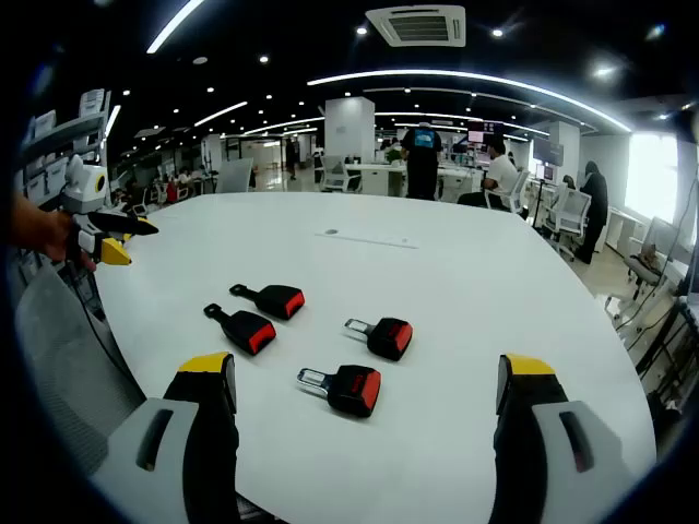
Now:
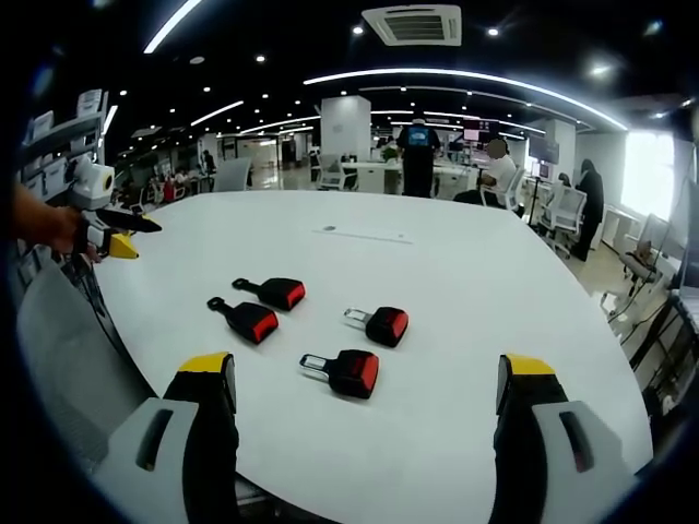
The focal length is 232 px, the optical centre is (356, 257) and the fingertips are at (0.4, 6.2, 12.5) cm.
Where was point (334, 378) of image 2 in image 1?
[333, 395]
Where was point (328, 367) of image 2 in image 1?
[327, 383]
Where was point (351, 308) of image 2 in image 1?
[352, 318]
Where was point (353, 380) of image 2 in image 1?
[353, 398]
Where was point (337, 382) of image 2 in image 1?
[336, 399]
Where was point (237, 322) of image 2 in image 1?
[233, 332]
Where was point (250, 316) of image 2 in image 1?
[247, 325]
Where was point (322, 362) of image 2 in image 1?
[321, 378]
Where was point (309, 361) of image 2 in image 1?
[307, 376]
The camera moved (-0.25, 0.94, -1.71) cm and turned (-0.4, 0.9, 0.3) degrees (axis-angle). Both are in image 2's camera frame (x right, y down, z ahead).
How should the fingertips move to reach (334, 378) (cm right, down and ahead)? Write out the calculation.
Same point in image 1: (333, 395)
Lens distortion: too large to triangulate
Depth by eye ≈ 21.7 cm
Right of the camera ≈ -2.3 cm
Down from the camera ≈ 12.5 cm
Offset = (right, down, depth) - fingertips = (-2.3, 12.5, 21.7) - (0.4, 6.2, 12.5) = (-2.7, 6.3, 9.2) cm
Between the fingers? no
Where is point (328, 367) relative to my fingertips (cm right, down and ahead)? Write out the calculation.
Same point in image 1: (327, 383)
Lens distortion: too large to triangulate
Depth by eye ≈ 23.6 cm
Right of the camera ≈ -3.2 cm
Down from the camera ≈ 12.2 cm
Offset = (right, down, depth) - fingertips = (-3.2, 12.2, 23.6) - (0.4, 6.2, 12.5) = (-3.6, 6.0, 11.1) cm
Between the fingers? no
